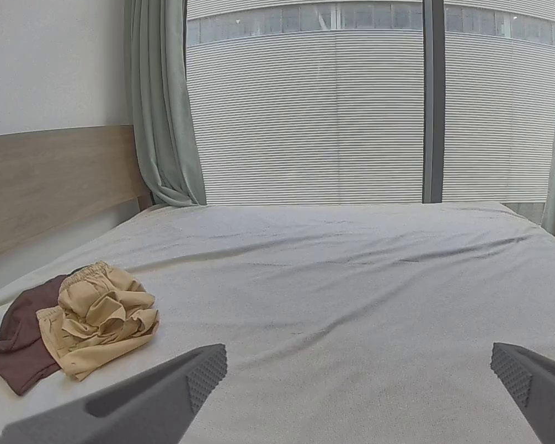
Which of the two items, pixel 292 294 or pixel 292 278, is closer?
pixel 292 294

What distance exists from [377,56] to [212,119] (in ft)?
3.204

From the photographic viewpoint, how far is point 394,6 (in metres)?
1.193

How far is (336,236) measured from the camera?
1.026m

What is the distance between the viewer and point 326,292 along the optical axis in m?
0.686

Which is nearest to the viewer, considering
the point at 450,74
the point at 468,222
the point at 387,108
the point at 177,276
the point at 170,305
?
the point at 170,305

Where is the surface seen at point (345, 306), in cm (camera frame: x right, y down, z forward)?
(14.5, 19.1, 61.6)

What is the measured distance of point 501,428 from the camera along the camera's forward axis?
0.253 m

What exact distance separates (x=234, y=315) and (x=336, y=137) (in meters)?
1.147

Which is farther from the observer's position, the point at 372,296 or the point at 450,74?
the point at 450,74

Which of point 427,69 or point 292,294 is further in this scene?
point 427,69

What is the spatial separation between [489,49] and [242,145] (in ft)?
4.740

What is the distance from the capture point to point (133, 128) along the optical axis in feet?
5.067

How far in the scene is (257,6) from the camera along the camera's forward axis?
4.448 ft

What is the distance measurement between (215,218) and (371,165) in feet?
2.808

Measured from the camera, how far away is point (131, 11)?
1.356 m

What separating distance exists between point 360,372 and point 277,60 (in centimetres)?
150.1

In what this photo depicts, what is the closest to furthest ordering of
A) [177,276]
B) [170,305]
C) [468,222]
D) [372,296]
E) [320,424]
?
[320,424] → [372,296] → [170,305] → [177,276] → [468,222]

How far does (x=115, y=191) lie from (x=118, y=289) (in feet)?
3.147

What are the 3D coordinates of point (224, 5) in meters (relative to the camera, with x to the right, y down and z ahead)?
(-0.366, -1.190, 1.392)

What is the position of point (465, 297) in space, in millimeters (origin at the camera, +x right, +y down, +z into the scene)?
(421, 183, 552)

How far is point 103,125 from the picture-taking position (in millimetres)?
1390

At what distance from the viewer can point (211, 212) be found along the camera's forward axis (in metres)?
1.498
